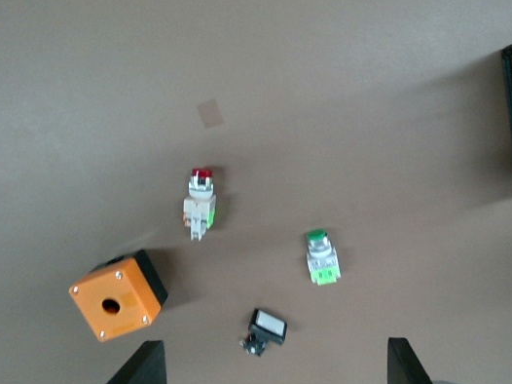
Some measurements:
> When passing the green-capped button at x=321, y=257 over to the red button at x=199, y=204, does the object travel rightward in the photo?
No
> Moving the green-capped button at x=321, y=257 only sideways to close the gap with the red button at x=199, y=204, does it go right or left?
Left
